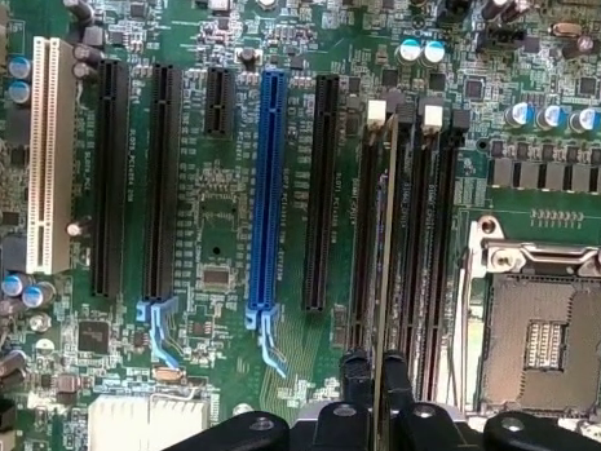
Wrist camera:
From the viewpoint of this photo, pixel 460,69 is 19.6 centimeters away.
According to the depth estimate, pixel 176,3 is 19.9 centimeters from the camera.
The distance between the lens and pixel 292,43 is 19.8 centimeters.
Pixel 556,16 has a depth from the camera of 19.4 centimeters.
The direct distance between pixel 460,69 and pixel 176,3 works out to 11.3 centimeters.
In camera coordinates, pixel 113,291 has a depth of 19.8 centimeters.
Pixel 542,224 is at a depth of 19.8 centimeters.
